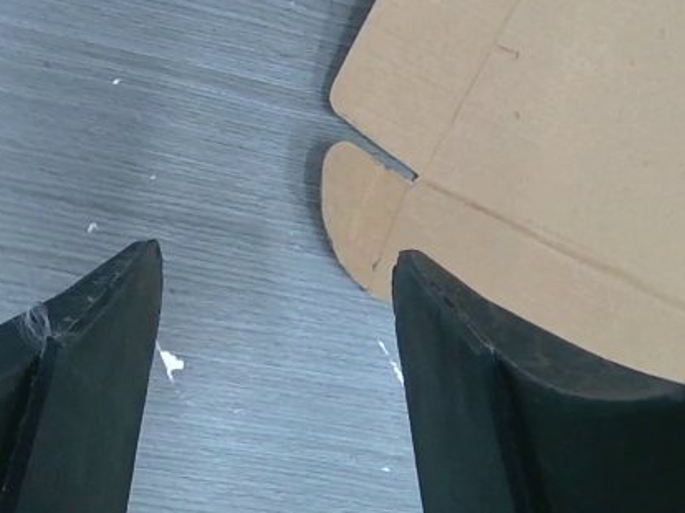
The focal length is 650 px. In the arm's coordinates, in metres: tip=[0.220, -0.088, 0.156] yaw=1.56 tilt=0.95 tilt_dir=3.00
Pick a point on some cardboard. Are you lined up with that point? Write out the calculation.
Cardboard: at (579, 57)
Where the gripper would land, going straight down: (217, 234)
Offset right in the image ≈ 0.168 m
Offset up in the image ≈ 0.085 m
Image right, in the arm's axes = (cos(yaw), sin(yaw)) = (cos(1.56), sin(1.56)) = (0.011, 1.000)
Image up, in the arm's axes = (-sin(yaw), cos(yaw)) = (-1.000, 0.011)
Move = offset right × image right + offset up × image up = 0.168 × (0.011, 1.000) + 0.085 × (-1.000, 0.011) = (-0.083, 0.169) m
Goal = tip + move = (0.220, -0.088) + (-0.083, 0.169) = (0.137, 0.081) m
Length of the move = √((-0.083)² + 0.169²) = 0.188 m
Lined up (within 0.02 m)? 0.188 ≥ 0.02, so no
